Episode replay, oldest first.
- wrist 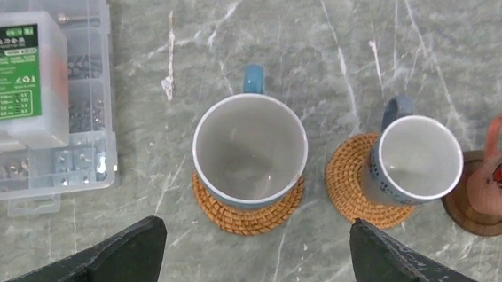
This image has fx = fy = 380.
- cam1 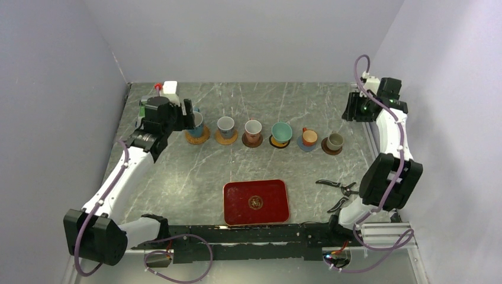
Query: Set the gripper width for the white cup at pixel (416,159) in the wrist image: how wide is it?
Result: about 7cm
